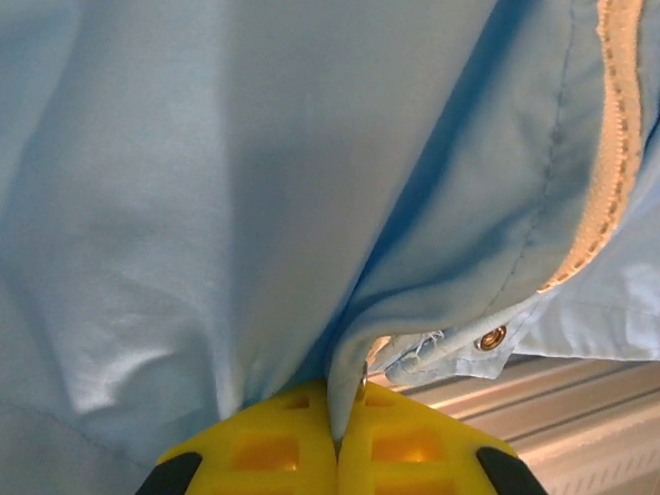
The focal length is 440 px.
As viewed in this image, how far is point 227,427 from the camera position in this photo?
7.2 cm

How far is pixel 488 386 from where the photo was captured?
0.676 ft

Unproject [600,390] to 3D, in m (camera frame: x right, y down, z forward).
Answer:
(0.151, 0.080, 0.242)

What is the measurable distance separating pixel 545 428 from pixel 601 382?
40 millimetres

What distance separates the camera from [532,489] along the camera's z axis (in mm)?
55

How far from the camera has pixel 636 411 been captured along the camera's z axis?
0.870 ft

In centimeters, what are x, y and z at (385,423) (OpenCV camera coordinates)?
(0.9, 2.9, 7.3)

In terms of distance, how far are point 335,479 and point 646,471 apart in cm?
35.5

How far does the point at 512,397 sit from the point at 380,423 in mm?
169

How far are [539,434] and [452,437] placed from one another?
208 mm

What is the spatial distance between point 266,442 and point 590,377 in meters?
0.223

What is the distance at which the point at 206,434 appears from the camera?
7.1 cm

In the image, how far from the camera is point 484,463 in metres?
0.061

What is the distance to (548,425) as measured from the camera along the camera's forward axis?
0.780 ft

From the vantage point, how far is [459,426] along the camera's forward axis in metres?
0.071

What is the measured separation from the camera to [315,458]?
6.4 cm

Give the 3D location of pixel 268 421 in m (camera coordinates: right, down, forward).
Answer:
(-0.010, 0.030, 0.075)

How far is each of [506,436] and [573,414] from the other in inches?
1.82
